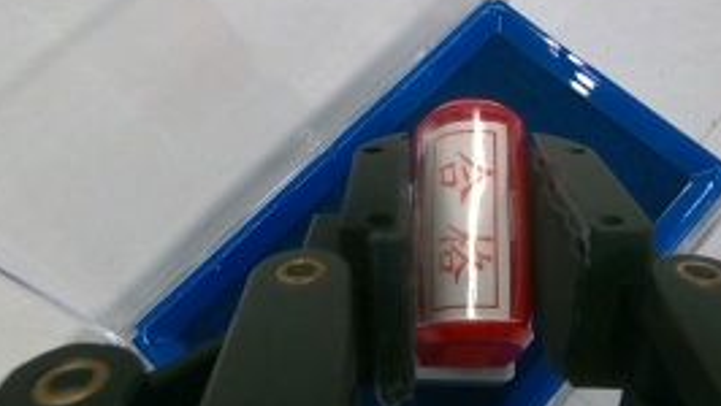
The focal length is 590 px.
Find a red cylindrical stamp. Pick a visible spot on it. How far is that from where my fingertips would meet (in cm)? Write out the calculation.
Where the fingertips would meet: at (454, 215), depth: about 10.8 cm
Red cylindrical stamp: at (470, 177), depth: about 10.4 cm
Ahead = object depth - fingertip depth = 10.4 - 10.8 = -0.4 cm
Right of the fingertips: about 0.3 cm
Down from the fingertips: about -0.7 cm
Straight-line distance = sqrt(ahead^2 + right^2 + down^2) = sqrt((-0.4)^2 + 0.3^2 + (-0.7)^2) = 0.9 cm
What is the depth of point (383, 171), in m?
0.100
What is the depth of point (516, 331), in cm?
10.2
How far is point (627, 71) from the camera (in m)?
0.176
